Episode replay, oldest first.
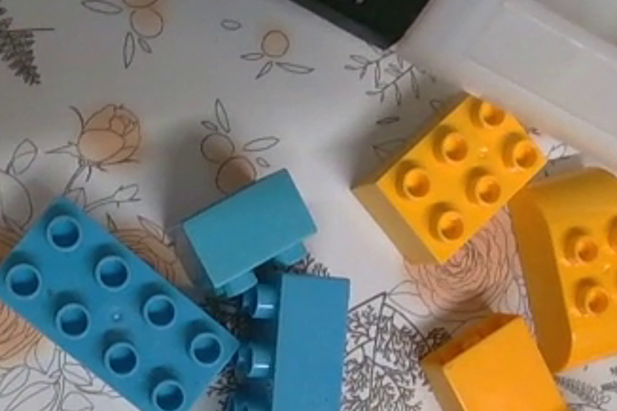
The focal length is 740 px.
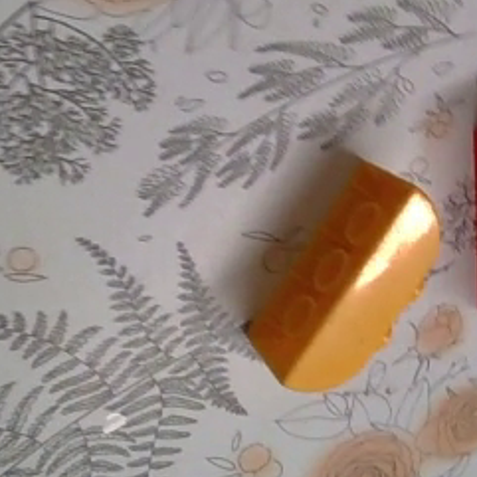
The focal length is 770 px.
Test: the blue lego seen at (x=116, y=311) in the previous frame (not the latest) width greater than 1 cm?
yes
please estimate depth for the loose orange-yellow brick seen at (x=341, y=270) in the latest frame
20.8 cm
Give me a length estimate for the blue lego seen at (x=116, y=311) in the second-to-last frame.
6.3 cm
